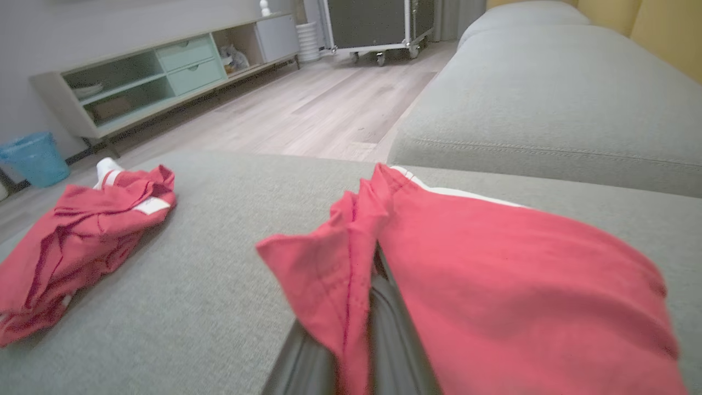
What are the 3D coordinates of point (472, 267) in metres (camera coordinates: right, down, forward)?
(0.072, 0.029, 0.161)

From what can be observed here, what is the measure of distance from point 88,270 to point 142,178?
141 millimetres

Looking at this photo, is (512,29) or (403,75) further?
(403,75)

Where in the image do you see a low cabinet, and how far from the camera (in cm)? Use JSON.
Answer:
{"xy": [165, 72], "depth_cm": 167.8}

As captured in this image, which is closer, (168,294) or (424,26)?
(168,294)

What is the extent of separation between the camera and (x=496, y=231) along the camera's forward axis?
18.6 cm

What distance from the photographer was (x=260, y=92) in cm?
223.1

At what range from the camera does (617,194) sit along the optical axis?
250 mm

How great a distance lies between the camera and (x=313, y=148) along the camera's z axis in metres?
1.275

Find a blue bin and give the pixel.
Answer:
(35, 159)

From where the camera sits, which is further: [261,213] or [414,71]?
[414,71]

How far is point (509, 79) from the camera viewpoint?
20.98 inches

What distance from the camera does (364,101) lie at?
5.523ft

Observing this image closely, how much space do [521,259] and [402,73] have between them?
2.231m

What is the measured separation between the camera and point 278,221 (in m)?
0.260

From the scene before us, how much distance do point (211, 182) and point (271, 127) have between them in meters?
1.350

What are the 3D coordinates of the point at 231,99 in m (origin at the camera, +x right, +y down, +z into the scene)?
(-0.989, -0.996, 2.219)

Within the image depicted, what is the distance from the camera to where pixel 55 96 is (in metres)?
1.368

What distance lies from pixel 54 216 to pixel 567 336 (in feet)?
1.309
